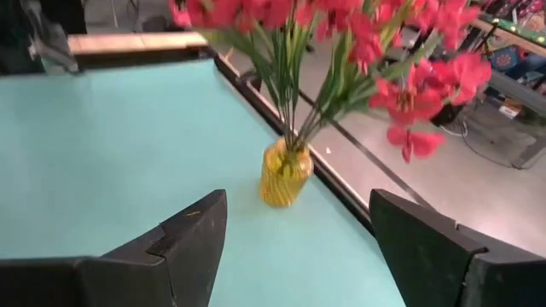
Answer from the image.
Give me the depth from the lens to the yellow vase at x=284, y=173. 37.6 centimetres
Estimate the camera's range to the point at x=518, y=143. 269.8 centimetres
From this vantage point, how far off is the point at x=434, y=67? 17.2 centimetres
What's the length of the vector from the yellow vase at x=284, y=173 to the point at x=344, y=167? 157.9 centimetres
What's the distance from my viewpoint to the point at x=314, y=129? 33.6 centimetres
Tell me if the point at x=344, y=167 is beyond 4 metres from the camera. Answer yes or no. no
